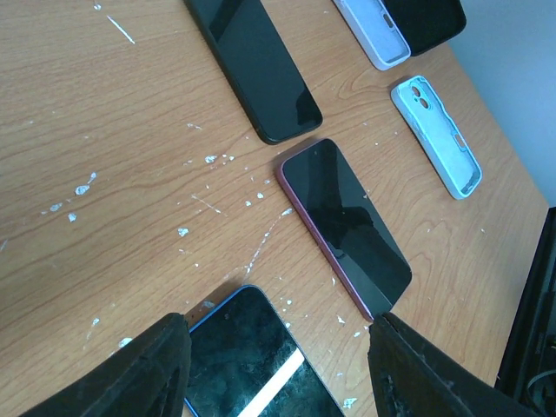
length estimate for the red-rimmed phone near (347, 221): 0.147 m
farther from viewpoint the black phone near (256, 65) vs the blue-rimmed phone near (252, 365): the black phone
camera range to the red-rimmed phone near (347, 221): 0.274 m
